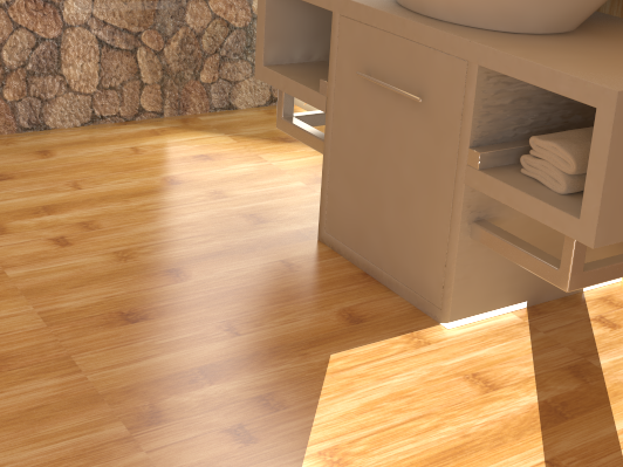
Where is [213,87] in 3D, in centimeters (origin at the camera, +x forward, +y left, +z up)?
(323, 30, 45)

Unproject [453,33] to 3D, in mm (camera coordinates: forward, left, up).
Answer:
(1884, -262, 369)

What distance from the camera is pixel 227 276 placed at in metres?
2.20

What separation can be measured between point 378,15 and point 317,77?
15.3 inches

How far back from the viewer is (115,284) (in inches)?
84.3

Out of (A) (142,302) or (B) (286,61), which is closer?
(A) (142,302)

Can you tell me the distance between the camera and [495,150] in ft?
6.18

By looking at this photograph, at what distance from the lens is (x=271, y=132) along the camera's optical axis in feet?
10.3

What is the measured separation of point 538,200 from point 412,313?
440 millimetres

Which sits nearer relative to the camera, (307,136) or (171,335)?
(171,335)

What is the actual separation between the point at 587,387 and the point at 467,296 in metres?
0.30

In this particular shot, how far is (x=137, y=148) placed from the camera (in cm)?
293

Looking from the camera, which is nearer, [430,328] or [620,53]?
[620,53]

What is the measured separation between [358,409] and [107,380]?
429 millimetres

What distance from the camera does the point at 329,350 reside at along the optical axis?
6.36ft

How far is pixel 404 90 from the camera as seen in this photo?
6.65 feet

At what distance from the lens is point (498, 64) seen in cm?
178

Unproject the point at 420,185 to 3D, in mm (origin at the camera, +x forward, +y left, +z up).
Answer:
(2033, -215, 94)

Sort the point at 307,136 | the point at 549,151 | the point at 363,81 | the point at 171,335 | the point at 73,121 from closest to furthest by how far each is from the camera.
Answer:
the point at 549,151, the point at 171,335, the point at 363,81, the point at 307,136, the point at 73,121

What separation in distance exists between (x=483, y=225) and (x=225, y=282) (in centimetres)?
56

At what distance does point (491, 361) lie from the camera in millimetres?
1931

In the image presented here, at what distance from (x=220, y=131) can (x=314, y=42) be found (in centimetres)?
65

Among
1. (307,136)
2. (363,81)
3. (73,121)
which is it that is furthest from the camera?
(73,121)
